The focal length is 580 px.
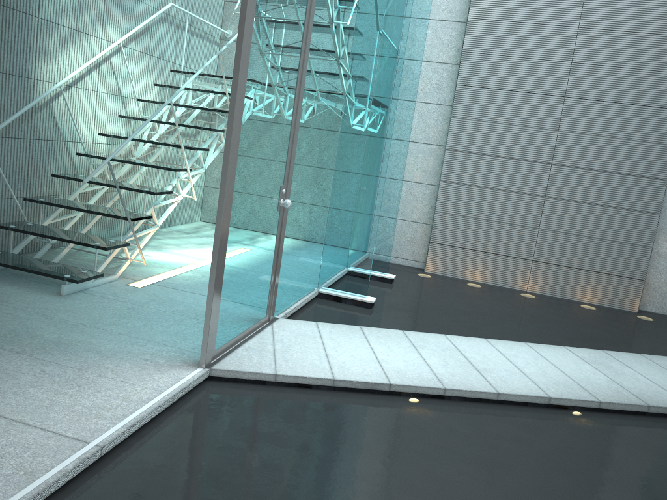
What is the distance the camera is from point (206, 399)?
2.42 meters

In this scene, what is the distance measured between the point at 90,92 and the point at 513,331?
364cm

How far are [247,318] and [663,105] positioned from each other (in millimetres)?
4278

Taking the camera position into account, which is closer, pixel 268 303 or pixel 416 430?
pixel 416 430

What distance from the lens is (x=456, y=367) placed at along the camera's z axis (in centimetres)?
305

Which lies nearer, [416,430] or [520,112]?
[416,430]

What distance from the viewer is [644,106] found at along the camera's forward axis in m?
5.16

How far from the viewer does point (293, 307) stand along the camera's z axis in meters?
3.72

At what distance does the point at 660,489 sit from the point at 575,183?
360 centimetres

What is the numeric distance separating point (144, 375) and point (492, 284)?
3997 millimetres

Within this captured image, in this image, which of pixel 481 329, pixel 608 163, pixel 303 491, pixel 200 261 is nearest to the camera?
pixel 303 491

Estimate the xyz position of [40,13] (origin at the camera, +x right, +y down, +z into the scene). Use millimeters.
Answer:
(-1954, -1439, 3845)

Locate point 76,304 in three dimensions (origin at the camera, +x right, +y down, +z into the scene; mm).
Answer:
(-1417, 410, 3183)

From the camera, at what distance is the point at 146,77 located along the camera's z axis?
5.11 metres

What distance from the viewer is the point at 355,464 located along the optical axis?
2.08 m

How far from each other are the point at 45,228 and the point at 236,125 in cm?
200

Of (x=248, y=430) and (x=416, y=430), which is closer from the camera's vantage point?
(x=248, y=430)

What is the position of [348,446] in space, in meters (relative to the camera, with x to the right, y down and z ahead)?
(0.06, 0.83, 2.20)

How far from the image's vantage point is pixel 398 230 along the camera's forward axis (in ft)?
19.8

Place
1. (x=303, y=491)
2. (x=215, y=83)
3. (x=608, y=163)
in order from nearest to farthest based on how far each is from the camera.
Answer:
(x=303, y=491) → (x=608, y=163) → (x=215, y=83)

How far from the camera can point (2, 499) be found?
5.08 feet

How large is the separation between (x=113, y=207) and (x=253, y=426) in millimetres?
3302

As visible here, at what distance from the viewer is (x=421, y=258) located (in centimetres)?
599
